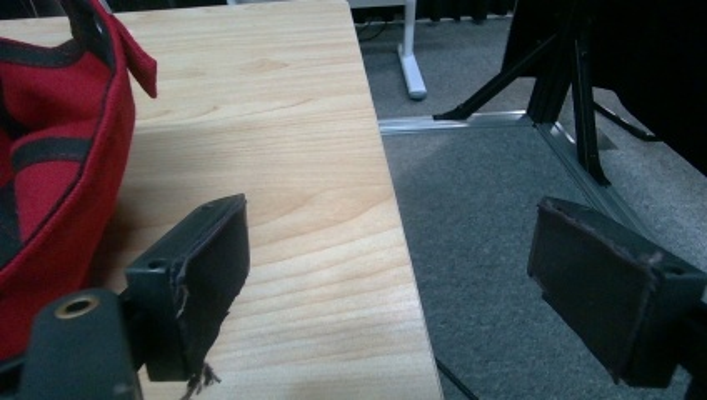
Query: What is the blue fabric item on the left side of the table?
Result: The fabric item on the left is red with black trim, not blue.
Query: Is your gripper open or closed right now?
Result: It's open.
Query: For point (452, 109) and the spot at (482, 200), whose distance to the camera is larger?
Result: The more distant is point (452, 109).
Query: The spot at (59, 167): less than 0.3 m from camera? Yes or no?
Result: yes
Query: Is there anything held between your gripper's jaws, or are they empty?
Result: The jaws are empty, with nothing held between them.
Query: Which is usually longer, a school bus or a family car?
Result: A school bus.
